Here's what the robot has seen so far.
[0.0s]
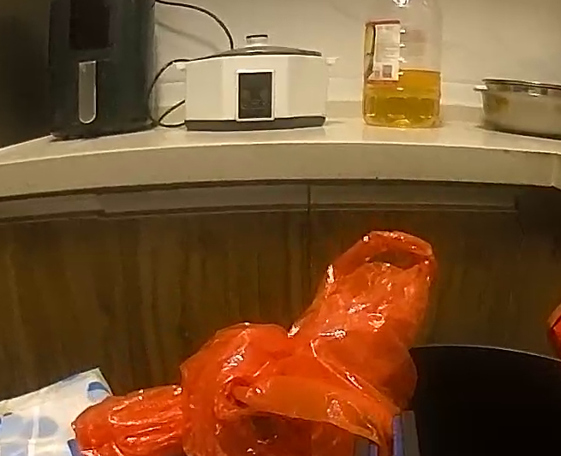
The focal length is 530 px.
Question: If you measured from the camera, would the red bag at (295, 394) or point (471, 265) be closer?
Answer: The red bag at (295, 394), it seems.

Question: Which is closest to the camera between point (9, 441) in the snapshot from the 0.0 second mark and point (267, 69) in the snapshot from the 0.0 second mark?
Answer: Point (9, 441) in the snapshot from the 0.0 second mark sits closer.

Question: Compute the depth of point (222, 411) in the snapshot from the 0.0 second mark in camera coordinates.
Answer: Roughly 14.9 centimetres.

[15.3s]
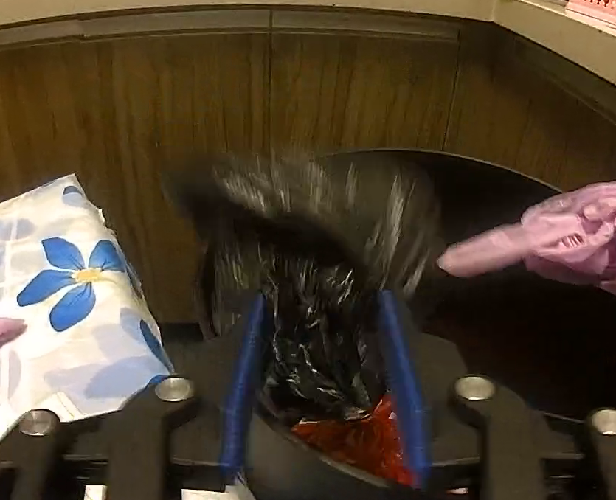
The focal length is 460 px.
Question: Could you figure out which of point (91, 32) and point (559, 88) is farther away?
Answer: Point (91, 32) sits farther back.

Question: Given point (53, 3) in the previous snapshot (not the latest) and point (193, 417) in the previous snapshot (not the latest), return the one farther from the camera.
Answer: Probably point (53, 3) in the previous snapshot (not the latest).

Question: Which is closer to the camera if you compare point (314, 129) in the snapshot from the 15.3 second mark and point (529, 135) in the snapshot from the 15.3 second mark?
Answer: Point (529, 135) in the snapshot from the 15.3 second mark, it seems.

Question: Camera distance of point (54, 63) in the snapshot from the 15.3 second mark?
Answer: It's 59.7 centimetres away.

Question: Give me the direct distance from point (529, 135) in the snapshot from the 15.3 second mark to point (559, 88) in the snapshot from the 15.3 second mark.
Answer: About 9.6 centimetres, straight-line.

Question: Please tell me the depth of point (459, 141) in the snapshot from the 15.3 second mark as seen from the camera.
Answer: About 74.7 centimetres from the camera.

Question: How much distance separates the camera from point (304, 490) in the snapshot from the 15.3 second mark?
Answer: Close to 14.0 centimetres.

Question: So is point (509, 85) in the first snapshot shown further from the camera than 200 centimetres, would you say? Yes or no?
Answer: No.

